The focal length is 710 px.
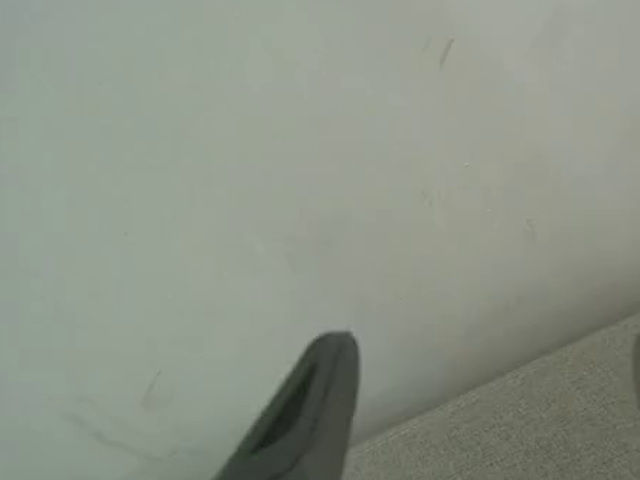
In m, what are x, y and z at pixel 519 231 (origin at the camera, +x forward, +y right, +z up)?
(0.387, 0.108, 0.005)

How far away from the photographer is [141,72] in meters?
0.304

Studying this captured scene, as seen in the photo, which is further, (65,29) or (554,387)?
(554,387)

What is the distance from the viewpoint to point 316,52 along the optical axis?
0.305 m

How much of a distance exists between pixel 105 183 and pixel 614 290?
0.294 metres

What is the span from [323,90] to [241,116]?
3.6 centimetres

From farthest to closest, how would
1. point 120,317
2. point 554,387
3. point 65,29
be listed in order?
point 120,317
point 554,387
point 65,29

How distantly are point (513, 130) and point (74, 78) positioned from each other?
0.609ft

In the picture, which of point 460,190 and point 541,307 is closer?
point 460,190

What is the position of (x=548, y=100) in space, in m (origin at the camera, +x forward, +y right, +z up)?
(0.332, 0.107, 0.068)

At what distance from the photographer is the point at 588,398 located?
1.072 ft

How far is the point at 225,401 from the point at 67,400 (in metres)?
0.079

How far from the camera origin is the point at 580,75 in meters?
0.325

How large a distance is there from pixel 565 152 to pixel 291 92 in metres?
0.141

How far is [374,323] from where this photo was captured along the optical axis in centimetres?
41.7

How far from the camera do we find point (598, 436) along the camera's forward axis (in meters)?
0.308

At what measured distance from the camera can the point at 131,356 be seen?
15.96 inches

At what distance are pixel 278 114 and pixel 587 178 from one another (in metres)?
0.165

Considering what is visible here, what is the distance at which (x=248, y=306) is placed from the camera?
1.292 ft

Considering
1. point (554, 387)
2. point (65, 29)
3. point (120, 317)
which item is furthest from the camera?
point (120, 317)

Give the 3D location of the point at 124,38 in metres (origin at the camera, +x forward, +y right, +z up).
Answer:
(0.294, -0.070, 0.075)

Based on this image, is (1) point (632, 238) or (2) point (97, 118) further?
(1) point (632, 238)

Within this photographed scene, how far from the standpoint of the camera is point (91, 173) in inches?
13.01
